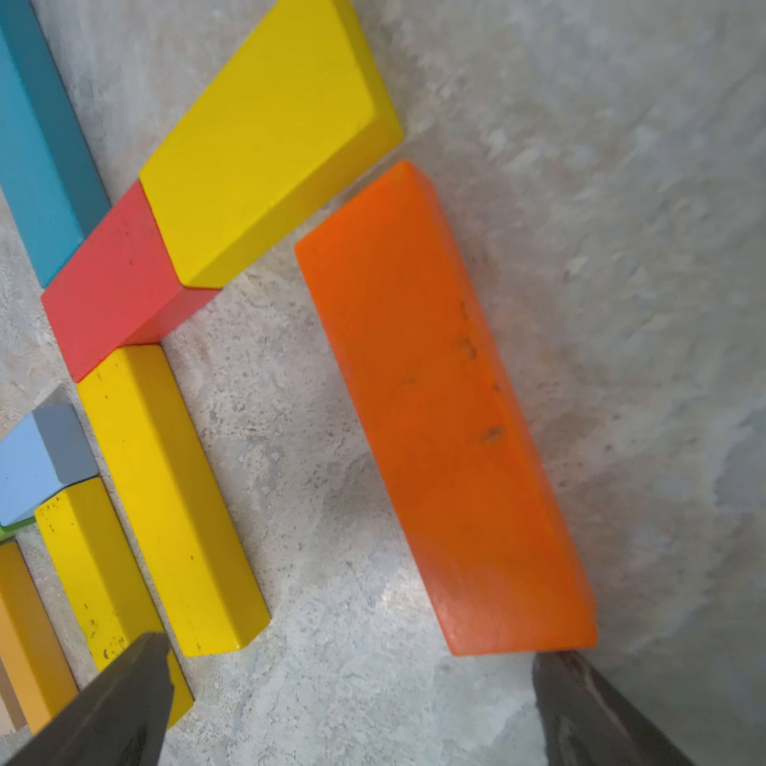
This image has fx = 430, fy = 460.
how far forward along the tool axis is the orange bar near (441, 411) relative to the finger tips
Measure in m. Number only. 0.010
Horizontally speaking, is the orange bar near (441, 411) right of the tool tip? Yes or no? yes
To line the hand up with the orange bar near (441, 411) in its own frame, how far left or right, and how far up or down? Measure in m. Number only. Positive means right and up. [0.017, 0.050]
